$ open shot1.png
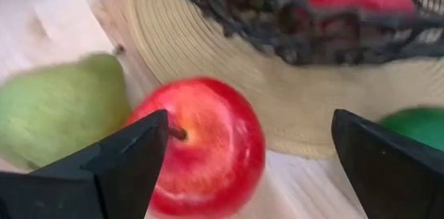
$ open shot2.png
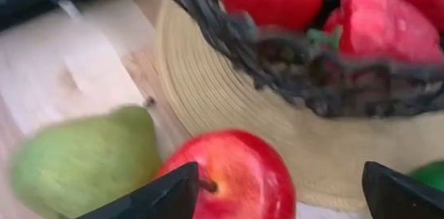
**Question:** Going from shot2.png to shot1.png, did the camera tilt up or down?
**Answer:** down

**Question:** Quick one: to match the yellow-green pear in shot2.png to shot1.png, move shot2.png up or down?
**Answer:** up

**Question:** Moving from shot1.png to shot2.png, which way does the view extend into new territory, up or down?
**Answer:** up

